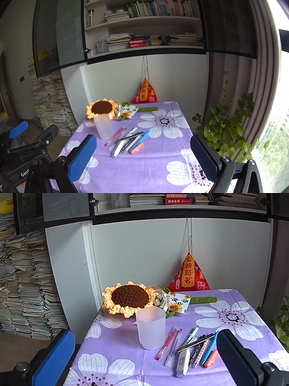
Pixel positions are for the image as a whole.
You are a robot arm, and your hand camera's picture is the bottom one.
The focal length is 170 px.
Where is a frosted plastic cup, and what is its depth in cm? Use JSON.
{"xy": [150, 327], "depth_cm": 39.5}
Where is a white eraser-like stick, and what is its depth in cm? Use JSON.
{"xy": [182, 362], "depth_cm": 35.6}
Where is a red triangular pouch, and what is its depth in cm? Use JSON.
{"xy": [189, 274], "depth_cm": 77.8}
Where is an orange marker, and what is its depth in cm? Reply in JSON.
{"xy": [210, 358], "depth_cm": 36.1}
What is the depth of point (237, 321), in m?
0.499
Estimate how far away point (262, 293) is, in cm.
95.5
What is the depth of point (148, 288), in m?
0.656
